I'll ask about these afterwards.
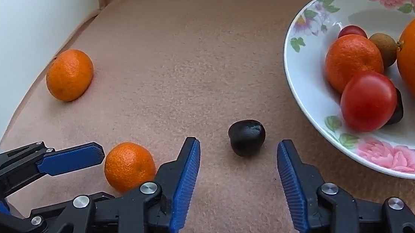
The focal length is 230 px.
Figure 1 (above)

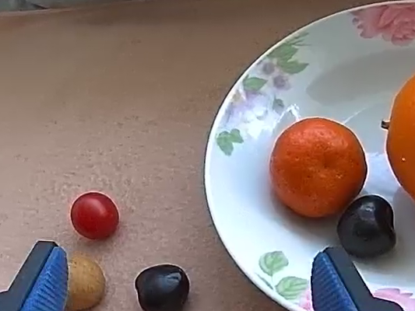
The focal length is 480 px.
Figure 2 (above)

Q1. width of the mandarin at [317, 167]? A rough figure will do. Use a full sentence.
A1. From the image, the width of the mandarin at [317, 167] is estimated at 4 centimeters.

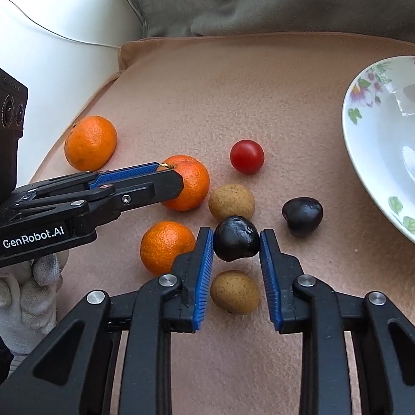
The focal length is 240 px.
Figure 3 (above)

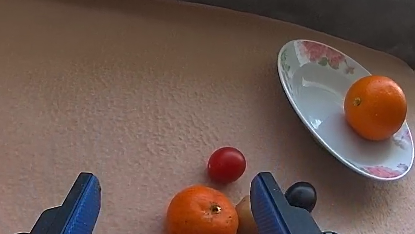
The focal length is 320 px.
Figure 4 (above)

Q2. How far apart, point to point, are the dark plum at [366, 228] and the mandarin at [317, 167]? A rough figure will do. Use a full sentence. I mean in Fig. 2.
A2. The distance separating the dark plum at [366, 228] and the mandarin at [317, 167] is roughly 3 centimeters.

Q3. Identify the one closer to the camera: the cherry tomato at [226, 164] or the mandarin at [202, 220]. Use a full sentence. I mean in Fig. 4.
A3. Out of the cherry tomato at [226, 164] and the mandarin at [202, 220], closest to the camera is the mandarin.

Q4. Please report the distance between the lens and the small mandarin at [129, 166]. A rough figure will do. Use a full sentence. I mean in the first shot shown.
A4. Seen from the camera, the small mandarin at [129, 166] lies at a depth of 13 centimeters.

